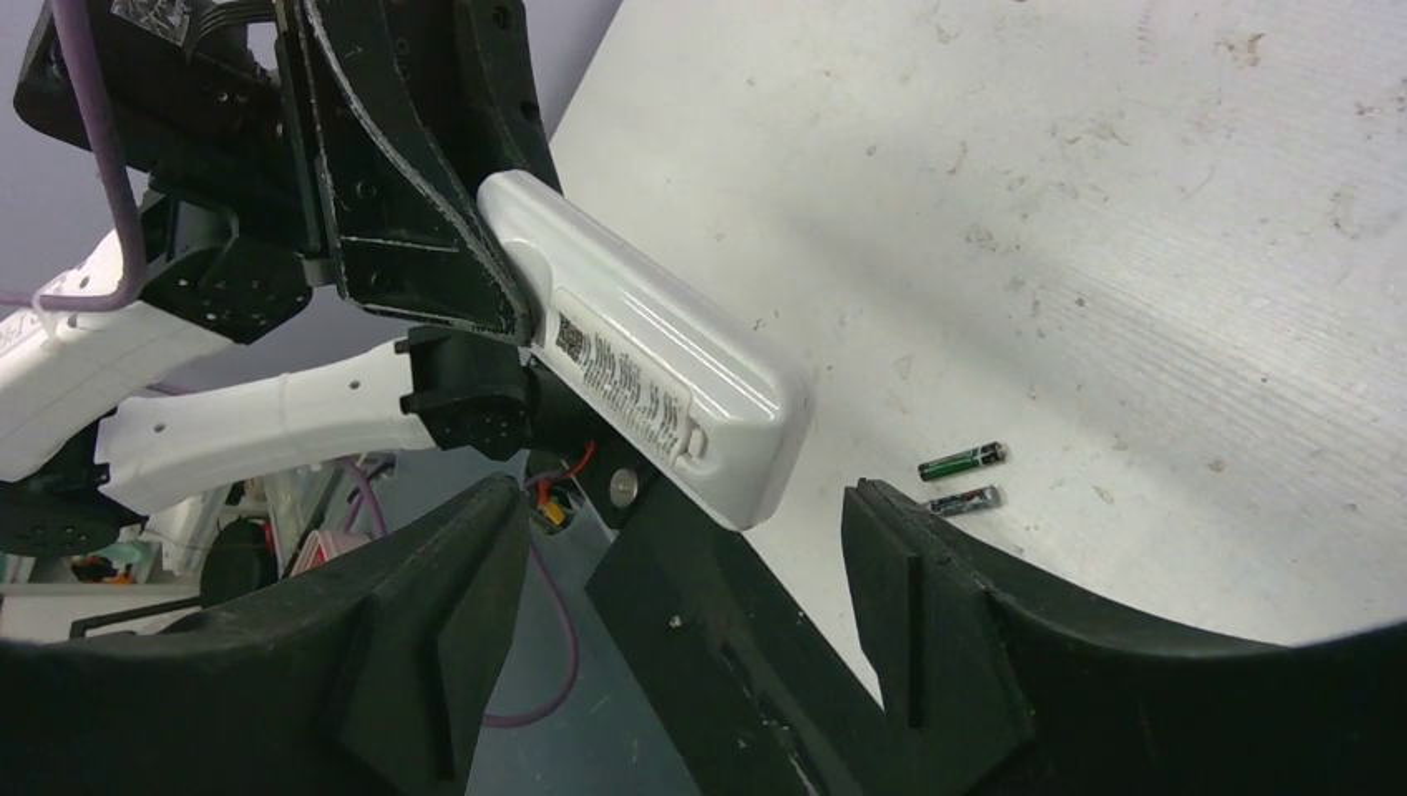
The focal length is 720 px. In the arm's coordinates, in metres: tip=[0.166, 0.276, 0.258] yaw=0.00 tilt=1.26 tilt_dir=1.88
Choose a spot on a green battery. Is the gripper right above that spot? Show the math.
Green battery: at (989, 455)
Spot straight below the gripper: (766, 497)
Error right in the image ≈ -0.032 m (measured parallel to the ground, though from here the point appears right of the landing spot)
Error up in the image ≈ 0.044 m
Image right, in the arm's axes = (cos(yaw), sin(yaw)) = (cos(0.00), sin(0.00)) = (1.000, 0.000)
Image up, in the arm's axes = (-sin(yaw), cos(yaw)) = (0.000, 1.000)
Move = error right · image right + error up · image up = -0.032 · (1.000, 0.000) + 0.044 · (0.000, 1.000) = (-0.032, 0.044) m
Target = tip + move = (0.166, 0.276) + (-0.032, 0.044) = (0.134, 0.320) m
Length of the move = √((-0.032)² + 0.044²) = 0.054 m
Lined up (within 0.02 m)? 0.054 ≥ 0.02, so no
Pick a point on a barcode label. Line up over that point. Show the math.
Barcode label: at (637, 390)
Spot straight below the gripper: (766, 497)
Error right in the image ≈ -0.027 m
Error up in the image ≈ 0.027 m
Image right, in the arm's axes = (cos(yaw), sin(yaw)) = (cos(0.00), sin(0.00)) = (1.000, 0.000)
Image up, in the arm's axes = (-sin(yaw), cos(yaw)) = (0.000, 1.000)
Move = error right · image right + error up · image up = -0.027 · (1.000, 0.000) + 0.027 · (0.000, 1.000) = (-0.027, 0.027) m
Target = tip + move = (0.166, 0.276) + (-0.027, 0.027) = (0.139, 0.303) m
Length of the move = √((-0.027)² + 0.027²) = 0.038 m
Already lined up (within 0.02 m)? 0.038 ≥ 0.02, so no
